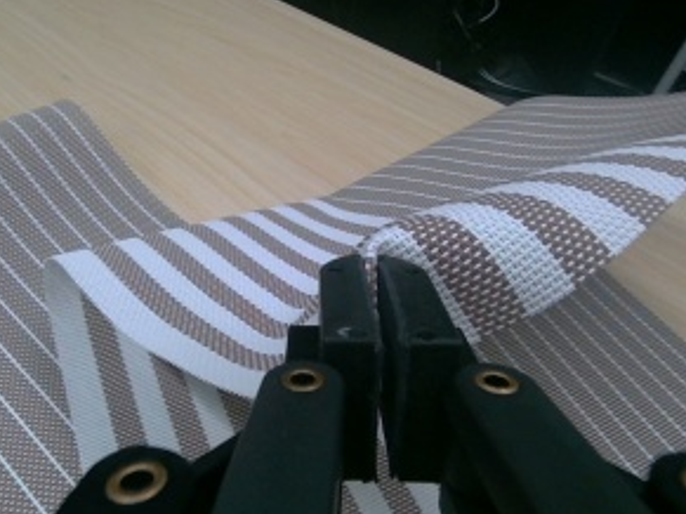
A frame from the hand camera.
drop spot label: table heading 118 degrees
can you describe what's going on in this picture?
a black gripper is pinching a piece of woven material with broad white and brown stripes. more material with thin pale lines lies under and behind it on a light wood-look table. the area past the table's edge is dark.
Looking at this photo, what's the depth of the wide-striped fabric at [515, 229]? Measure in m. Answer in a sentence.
Looking through the camera, the wide-striped fabric at [515, 229] is about 0.135 metres away.
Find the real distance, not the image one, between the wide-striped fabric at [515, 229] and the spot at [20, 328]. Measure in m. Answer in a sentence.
The wide-striped fabric at [515, 229] and the spot at [20, 328] are 0.226 metres apart.
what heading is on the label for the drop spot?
118 degrees
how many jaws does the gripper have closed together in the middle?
two jaws
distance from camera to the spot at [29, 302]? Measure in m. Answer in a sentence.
In camera coordinates, the spot at [29, 302] has a depth of 0.246 metres.
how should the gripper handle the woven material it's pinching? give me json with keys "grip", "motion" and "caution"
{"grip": "pinch the edge firmly but without crushing the weave", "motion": "lift slowly and keep it from twisting", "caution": "avoid dragging or snagging the material underneath"}
